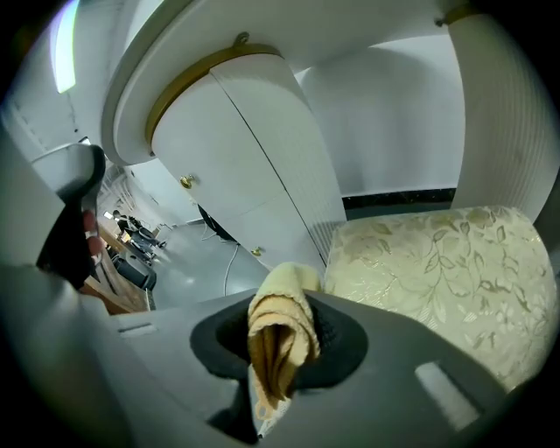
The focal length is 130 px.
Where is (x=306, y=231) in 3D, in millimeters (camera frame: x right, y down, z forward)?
(61, 17, 299)

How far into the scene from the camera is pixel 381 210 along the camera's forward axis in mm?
605

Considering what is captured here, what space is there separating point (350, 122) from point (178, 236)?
284.8cm

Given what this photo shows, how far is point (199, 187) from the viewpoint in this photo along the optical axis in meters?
0.21

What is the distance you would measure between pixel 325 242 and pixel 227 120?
340 mm

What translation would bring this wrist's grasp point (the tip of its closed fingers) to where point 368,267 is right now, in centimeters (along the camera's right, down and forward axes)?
(10.3, -0.6, 1.7)

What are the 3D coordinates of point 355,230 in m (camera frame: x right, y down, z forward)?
(0.103, 0.009, 0.165)

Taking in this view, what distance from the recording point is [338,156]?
0.55 m

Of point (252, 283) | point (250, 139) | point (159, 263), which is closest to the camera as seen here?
point (250, 139)

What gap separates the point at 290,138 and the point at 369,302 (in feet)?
0.81

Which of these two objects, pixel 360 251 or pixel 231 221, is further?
pixel 231 221

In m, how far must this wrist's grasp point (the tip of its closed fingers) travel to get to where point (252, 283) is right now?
0.73

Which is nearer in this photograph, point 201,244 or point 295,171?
point 295,171

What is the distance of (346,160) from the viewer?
55.2cm

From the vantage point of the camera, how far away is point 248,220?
0.873 feet

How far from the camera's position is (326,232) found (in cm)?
33.6

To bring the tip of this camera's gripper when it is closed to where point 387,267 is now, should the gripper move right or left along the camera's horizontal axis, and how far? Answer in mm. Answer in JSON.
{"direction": "right", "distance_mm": 119}

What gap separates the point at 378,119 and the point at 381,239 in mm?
550

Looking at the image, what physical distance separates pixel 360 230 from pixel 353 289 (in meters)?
0.08

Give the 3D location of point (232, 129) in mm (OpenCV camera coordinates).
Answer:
(-68, -134, 158)

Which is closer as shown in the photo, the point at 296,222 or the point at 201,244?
the point at 296,222

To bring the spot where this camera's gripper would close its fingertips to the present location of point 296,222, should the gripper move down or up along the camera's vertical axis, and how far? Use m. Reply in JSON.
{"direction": "up", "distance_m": 0.056}

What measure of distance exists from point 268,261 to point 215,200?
0.733 ft

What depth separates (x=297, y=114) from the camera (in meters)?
0.19

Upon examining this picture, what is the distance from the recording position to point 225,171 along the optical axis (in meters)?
0.20

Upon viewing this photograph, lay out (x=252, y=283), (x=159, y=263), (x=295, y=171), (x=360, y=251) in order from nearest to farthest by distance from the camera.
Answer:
(x=360, y=251) → (x=295, y=171) → (x=252, y=283) → (x=159, y=263)

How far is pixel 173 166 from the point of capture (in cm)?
19.7
